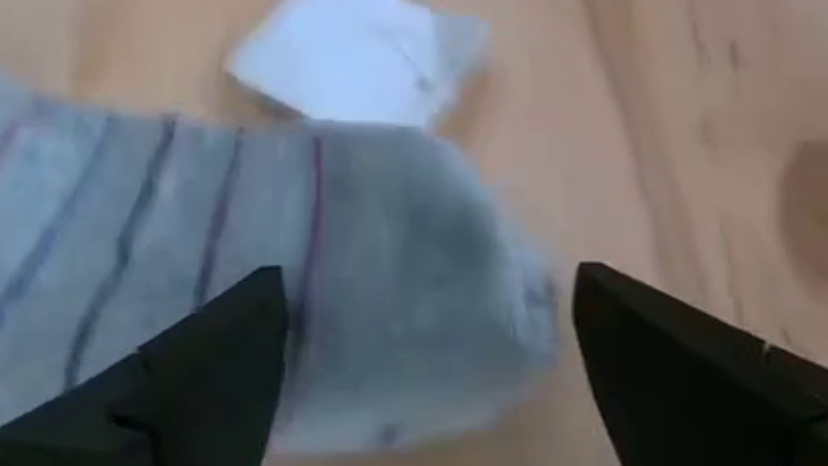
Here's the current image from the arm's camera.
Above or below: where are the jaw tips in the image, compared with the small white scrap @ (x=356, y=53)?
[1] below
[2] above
1
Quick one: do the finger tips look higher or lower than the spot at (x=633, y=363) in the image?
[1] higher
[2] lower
1
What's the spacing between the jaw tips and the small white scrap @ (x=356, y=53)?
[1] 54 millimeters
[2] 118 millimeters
1
